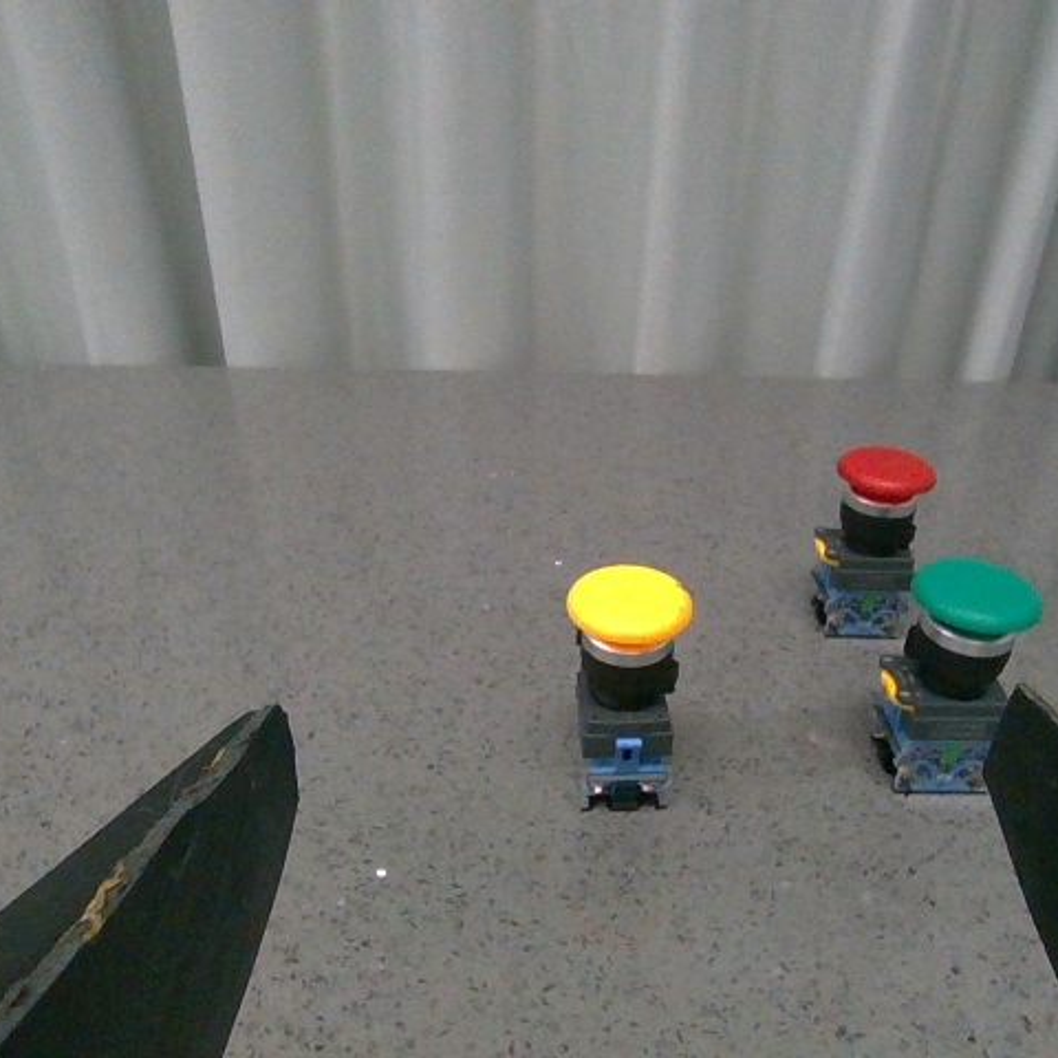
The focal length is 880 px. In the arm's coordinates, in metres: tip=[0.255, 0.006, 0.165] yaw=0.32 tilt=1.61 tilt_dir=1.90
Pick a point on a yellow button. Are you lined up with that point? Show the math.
Yellow button: pixel (631, 682)
Going straight down, the gripper lands: below the image
Gap right in the image ≈ 0.017 m
Gap up in the image ≈ 0.138 m
Image right, in the arm's axes = (cos(yaw), sin(yaw)) = (cos(0.32), sin(0.32)) = (0.949, 0.315)
Image up, in the arm's axes = (-sin(yaw), cos(yaw)) = (-0.315, 0.949)
Move = gap right * image right + gap up * image up = 0.017 * (0.949, 0.315) + 0.138 * (-0.315, 0.949) = (-0.027, 0.136) m
Goal = tip + move = (0.255, 0.006) + (-0.027, 0.136) = (0.228, 0.142) m
Distance to move = sqrt((-0.027)^2 + 0.136^2) = 0.139 m
Lined up (within 0.02 m)? 0.139 >= 0.02, so no
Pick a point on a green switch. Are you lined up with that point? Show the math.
Green switch: pixel (957, 697)
Going straight down, the gripper lands: below the image
Gap right in the image ≈ 0.122 m
Gap up in the image ≈ 0.143 m
Image right, in the arm's axes = (cos(yaw), sin(yaw)) = (cos(0.32), sin(0.32)) = (0.949, 0.315)
Image up, in the arm's axes = (-sin(yaw), cos(yaw)) = (-0.315, 0.949)
Move = gap right * image right + gap up * image up = 0.122 * (0.949, 0.315) + 0.143 * (-0.315, 0.949) = (0.071, 0.174) m
Goal = tip + move = (0.255, 0.006) + (0.071, 0.174) = (0.326, 0.180) m
Distance to move = sqrt(0.071^2 + 0.174^2) = 0.188 m
Lined up (within 0.02 m)? 0.188 >= 0.02, so no
